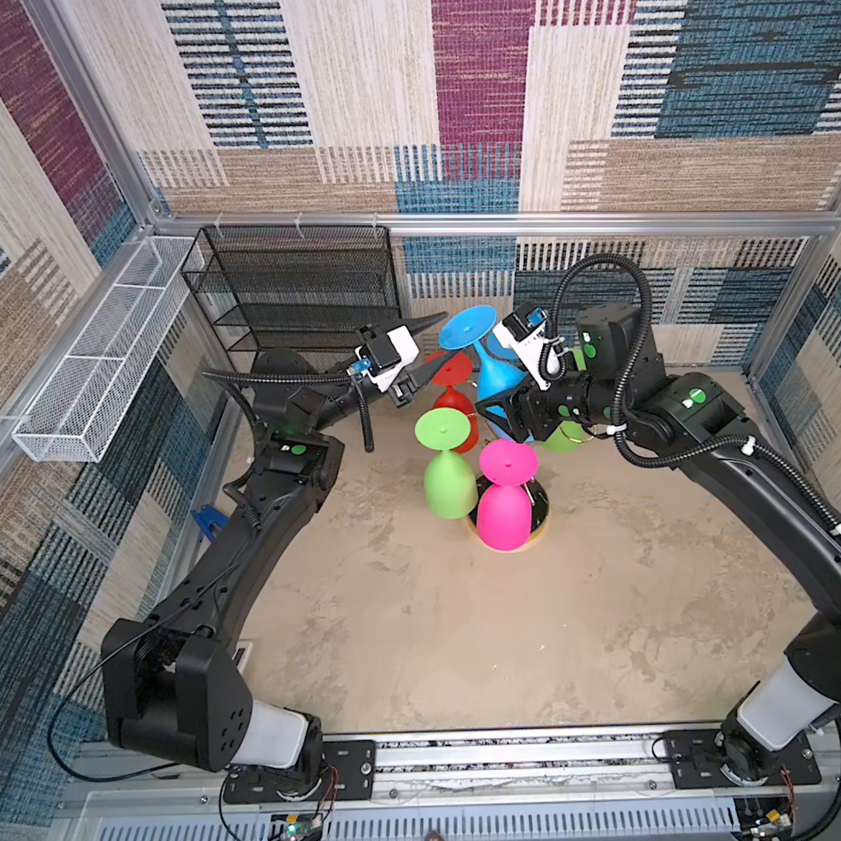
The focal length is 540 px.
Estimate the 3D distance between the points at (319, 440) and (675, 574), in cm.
65.9
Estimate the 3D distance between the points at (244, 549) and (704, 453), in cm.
41.3
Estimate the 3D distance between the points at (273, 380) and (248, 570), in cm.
17.8
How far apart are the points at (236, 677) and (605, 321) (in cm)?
44.7
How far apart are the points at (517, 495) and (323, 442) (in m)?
0.29
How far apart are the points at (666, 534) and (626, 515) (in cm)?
7.6
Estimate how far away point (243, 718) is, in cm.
46.8
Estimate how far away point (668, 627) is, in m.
0.88
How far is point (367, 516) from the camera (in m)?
1.01
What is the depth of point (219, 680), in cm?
42.2
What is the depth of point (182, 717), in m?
0.42
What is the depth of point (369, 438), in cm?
58.9
